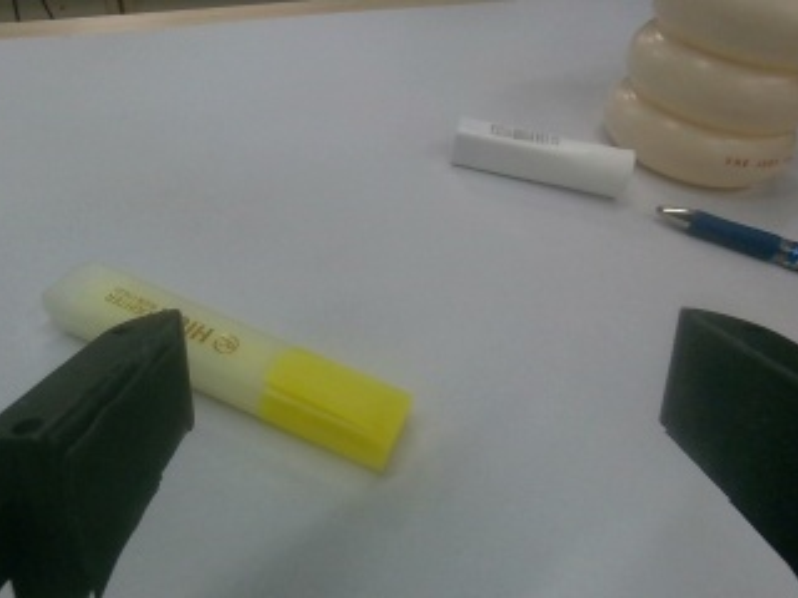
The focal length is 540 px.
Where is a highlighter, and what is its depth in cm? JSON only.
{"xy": [230, 362], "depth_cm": 16.0}
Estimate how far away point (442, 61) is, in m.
0.391
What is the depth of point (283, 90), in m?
0.326
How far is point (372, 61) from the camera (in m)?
0.376
